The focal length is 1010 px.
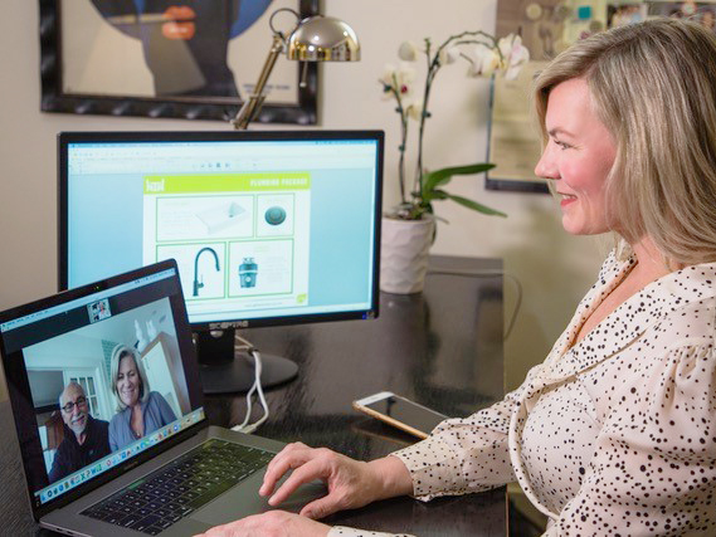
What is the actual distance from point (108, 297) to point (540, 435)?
1.84 ft

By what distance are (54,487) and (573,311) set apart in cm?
166

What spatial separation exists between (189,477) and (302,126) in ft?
4.67

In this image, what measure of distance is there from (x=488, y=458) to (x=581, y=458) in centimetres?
20

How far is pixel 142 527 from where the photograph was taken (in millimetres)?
1126

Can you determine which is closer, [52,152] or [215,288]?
[215,288]

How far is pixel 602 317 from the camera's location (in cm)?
138

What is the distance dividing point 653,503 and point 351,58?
1107mm

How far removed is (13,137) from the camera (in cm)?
267

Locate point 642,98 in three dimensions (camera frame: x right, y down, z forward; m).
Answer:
(0.32, -0.19, 1.12)

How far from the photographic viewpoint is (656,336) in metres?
1.07

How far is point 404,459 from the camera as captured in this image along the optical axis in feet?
4.27

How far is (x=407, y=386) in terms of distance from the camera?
1674mm

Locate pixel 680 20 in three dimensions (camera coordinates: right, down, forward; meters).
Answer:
(0.38, -0.29, 1.19)

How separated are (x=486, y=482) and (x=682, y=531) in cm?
34

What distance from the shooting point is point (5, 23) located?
261 centimetres

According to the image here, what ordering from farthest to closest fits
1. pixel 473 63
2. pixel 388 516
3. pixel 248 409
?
pixel 473 63
pixel 248 409
pixel 388 516

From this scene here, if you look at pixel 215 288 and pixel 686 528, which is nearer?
pixel 686 528

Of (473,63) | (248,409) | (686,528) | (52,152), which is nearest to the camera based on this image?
(686,528)

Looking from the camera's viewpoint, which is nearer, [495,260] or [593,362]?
[593,362]

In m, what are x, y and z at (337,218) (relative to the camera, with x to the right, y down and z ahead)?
(-0.03, -0.09, 1.74)

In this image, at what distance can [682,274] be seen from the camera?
111 centimetres

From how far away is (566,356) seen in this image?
1233 mm
